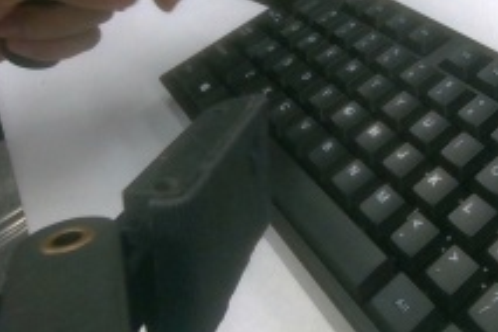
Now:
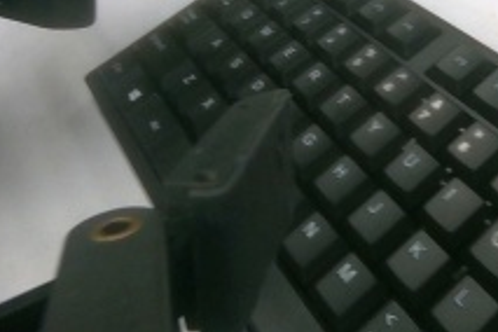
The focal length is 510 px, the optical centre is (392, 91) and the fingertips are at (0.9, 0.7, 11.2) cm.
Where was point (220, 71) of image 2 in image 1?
[275, 68]
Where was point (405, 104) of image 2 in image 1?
[424, 85]
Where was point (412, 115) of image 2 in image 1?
[430, 92]
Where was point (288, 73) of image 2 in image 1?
[330, 68]
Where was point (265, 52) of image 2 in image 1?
[311, 54]
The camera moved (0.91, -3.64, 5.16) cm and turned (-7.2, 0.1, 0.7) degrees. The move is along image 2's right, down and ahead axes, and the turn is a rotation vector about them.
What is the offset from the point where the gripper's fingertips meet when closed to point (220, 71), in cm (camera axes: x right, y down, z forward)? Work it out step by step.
In image 1: (275, 68)
Lens distortion: small
With the camera's turn undone = (275, 68) rotated by (7.2, -0.1, -0.7) degrees = (272, 5)
Parallax in y = 5 - 71 = -66 px
Pixels from centre = 5 - 91 = -86 px
Depth = (focal length * move down - pixels from centre * move ahead) / parallax = (510 * (-3.64) - (-86) * 5.16) / (-66) = (-1856.4 - (-443.76)) / (-66) = -1412.64 / (-66) = 21.4 cm
Right of the camera = (x - centre x) * depth / focal length = (220 - 392) * 21.4 / 510 = -7.2 cm
Down from the camera = (y - centre y) * depth / focal length = (71 - 91) * 21.4 / 510 = -0.8 cm
Offset = (right, down, depth) - fingertips = (-7.2, -0.8, 21.4) - (0.9, 0.7, 11.2) = (-8.1, -1.5, 10.2) cm
Between the fingers? no
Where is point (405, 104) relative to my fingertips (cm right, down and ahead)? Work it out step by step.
In image 1: (424, 85)
Lens distortion: small
With the camera's turn undone = (424, 85) rotated by (7.2, -0.1, -0.7) degrees = (423, 20)
Parallax in y = 20 - 104 = -84 px
Pixels from centre = 20 - 91 = -71 px
Depth = (focal length * move down - pixels from centre * move ahead) / parallax = (510 * (-3.64) - (-71) * 5.16) / (-84) = (-1856.4 - (-366.36)) / (-84) = -1490.04 / (-84) = 17.7 cm
Right of the camera = (x - centre x) * depth / focal length = (405 - 392) * 17.7 / 510 = 0.5 cm
Down from the camera = (y - centre y) * depth / focal length = (104 - 91) * 17.7 / 510 = 0.5 cm
Offset = (right, down, depth) - fingertips = (0.5, 0.5, 17.7) - (0.9, 0.7, 11.2) = (-0.4, -0.2, 6.5) cm
Between the fingers? no
